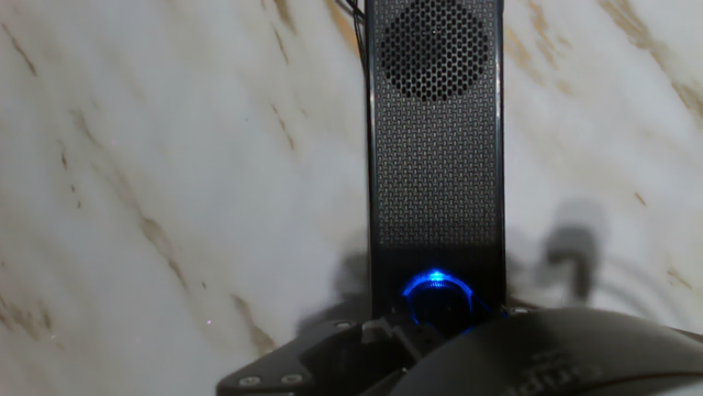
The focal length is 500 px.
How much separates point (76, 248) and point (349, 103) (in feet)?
0.602

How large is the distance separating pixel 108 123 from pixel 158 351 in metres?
0.137

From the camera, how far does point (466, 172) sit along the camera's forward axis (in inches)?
8.61

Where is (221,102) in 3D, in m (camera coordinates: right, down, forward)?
(-0.079, -0.056, 0.285)

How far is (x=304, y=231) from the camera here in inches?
11.11

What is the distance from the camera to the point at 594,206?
0.266m

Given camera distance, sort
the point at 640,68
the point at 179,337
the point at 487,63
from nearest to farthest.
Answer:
the point at 487,63 → the point at 640,68 → the point at 179,337

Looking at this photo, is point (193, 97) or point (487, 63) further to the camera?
point (193, 97)

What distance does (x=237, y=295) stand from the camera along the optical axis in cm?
28.7

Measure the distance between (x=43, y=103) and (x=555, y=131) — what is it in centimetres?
29.5

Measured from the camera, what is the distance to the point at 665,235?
263 mm

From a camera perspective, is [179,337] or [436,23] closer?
[436,23]

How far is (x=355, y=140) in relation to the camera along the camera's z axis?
0.910ft

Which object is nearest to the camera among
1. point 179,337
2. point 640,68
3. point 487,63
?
point 487,63

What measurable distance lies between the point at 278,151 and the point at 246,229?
48mm

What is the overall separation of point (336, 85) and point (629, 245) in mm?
180

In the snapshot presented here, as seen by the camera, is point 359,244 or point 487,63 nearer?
point 487,63

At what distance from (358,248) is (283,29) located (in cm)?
13.0

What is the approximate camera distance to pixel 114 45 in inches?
11.44

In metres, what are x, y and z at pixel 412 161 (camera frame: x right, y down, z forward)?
(0.024, -0.017, 0.221)

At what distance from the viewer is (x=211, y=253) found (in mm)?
288

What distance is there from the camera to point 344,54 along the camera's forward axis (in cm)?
27.7

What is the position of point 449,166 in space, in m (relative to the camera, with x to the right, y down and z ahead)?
(0.040, -0.015, 0.219)
